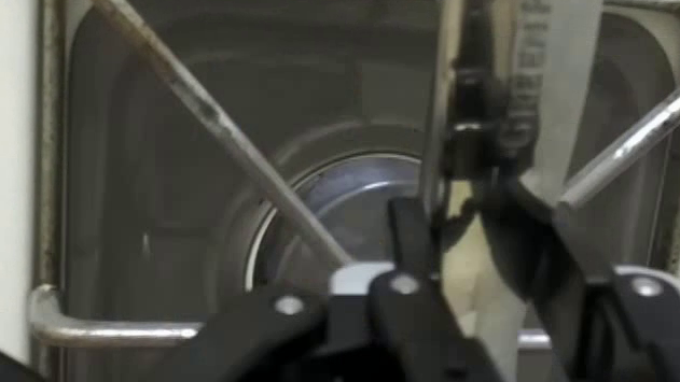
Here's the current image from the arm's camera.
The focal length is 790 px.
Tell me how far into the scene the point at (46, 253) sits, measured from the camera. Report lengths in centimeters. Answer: 23.5
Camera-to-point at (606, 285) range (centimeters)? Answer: 13.4
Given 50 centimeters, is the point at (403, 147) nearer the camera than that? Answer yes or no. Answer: yes
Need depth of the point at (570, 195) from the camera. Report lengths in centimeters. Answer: 23.0
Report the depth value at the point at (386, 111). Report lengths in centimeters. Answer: 25.7
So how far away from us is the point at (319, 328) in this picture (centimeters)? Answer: 12.2
